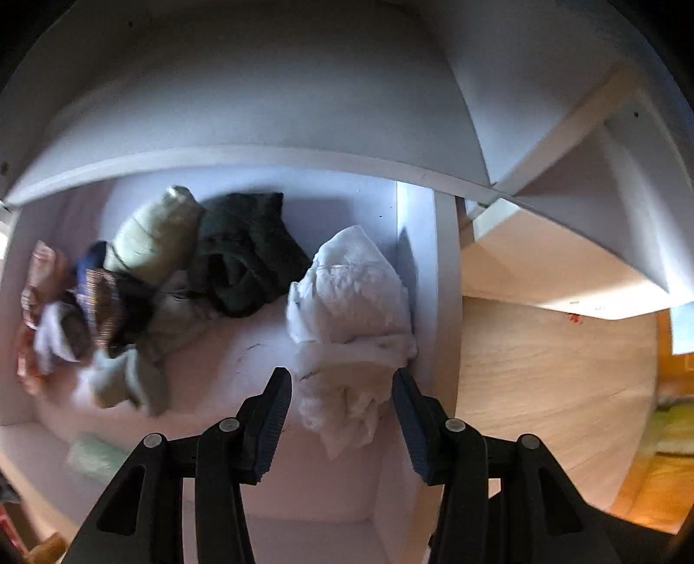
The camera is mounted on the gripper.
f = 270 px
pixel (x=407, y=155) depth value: 14.7 cm.
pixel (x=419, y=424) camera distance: 7.5 cm.
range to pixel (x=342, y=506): 17.4 cm.
